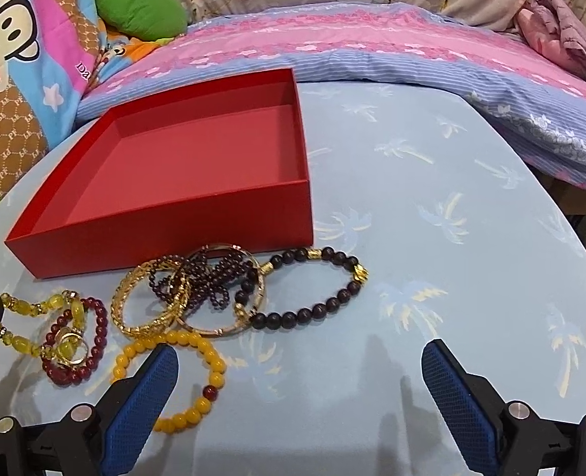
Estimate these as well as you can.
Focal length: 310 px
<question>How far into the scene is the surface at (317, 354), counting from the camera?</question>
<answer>14.8 centimeters.</answer>
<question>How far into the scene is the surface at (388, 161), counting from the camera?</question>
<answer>25.7 centimeters.</answer>
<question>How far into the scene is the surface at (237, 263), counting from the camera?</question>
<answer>18.1 centimeters.</answer>
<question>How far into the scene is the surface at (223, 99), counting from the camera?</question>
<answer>34.9 centimeters.</answer>
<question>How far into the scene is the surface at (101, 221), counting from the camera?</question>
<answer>16.6 centimeters.</answer>
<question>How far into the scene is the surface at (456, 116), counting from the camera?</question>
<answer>32.2 centimeters.</answer>
